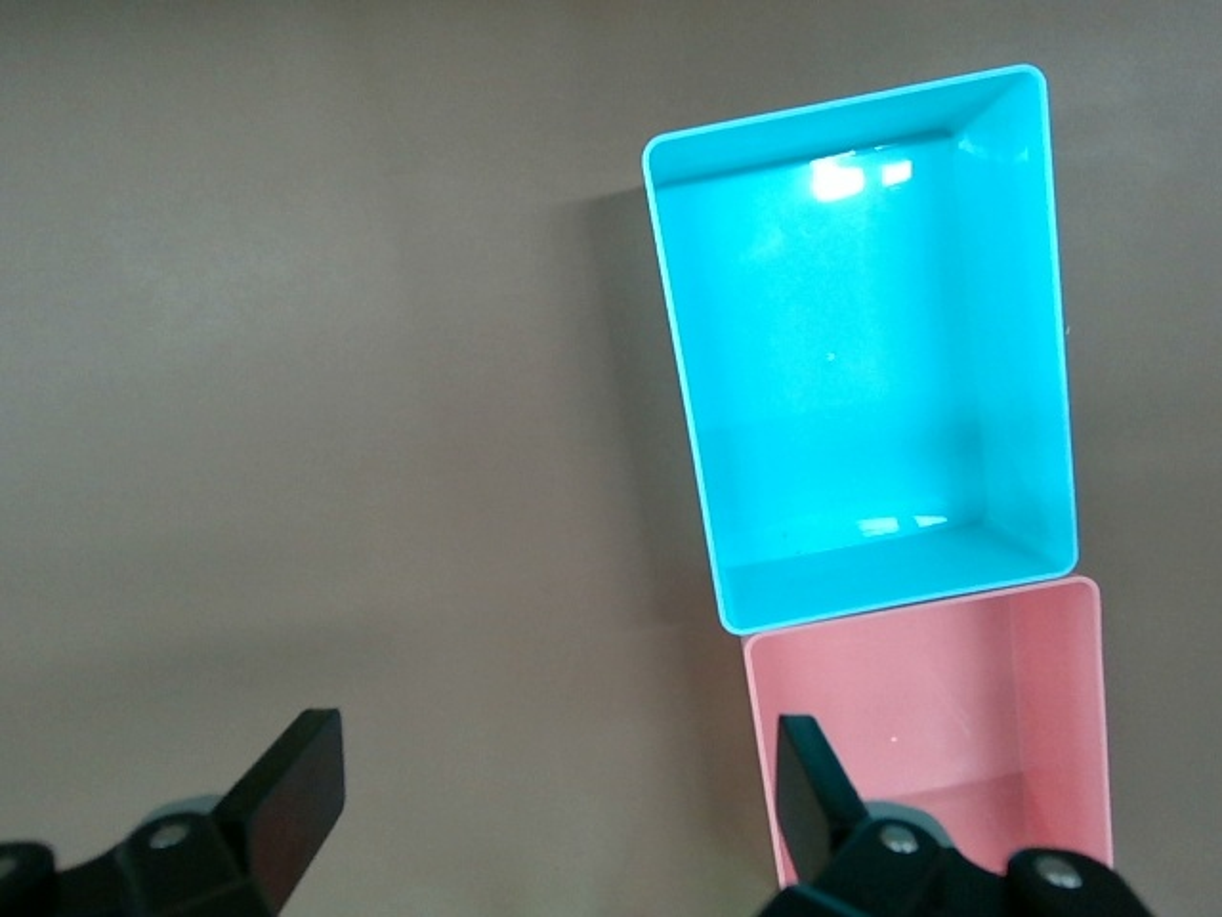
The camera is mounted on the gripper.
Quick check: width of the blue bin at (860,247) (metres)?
Approx. 0.253 metres.
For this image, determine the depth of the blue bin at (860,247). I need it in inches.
Approx. 21.5 inches.
